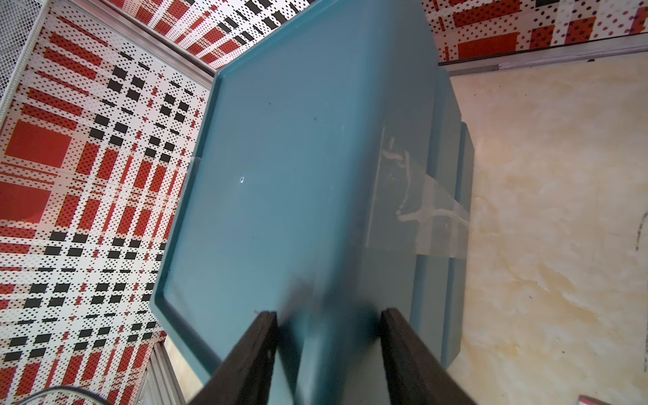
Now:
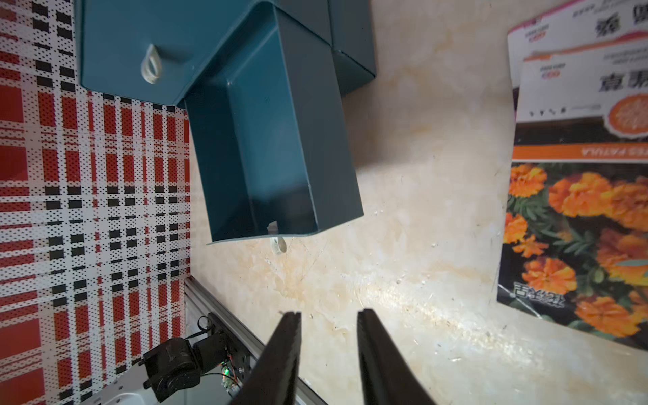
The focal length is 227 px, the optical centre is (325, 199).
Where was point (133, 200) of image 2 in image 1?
[134, 255]
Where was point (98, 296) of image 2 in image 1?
[56, 353]
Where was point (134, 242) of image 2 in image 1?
[118, 298]
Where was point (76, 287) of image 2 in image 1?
[37, 341]
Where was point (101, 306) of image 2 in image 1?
[54, 366]
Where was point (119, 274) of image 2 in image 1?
[89, 332]
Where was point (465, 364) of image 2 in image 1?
out of view
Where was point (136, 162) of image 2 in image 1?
[151, 218]
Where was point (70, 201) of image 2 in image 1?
[71, 249]
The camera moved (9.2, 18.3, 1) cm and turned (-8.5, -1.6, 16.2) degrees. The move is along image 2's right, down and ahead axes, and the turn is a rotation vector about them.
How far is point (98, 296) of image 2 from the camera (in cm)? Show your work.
In image 1: (56, 353)
Lens distortion: small, but non-square pixels can throw off triangulation
Estimated depth ≈ 60.7 cm
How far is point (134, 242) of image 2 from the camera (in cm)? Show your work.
In image 1: (118, 298)
Lens distortion: small, but non-square pixels can throw off triangulation
Estimated depth ≈ 65.6 cm
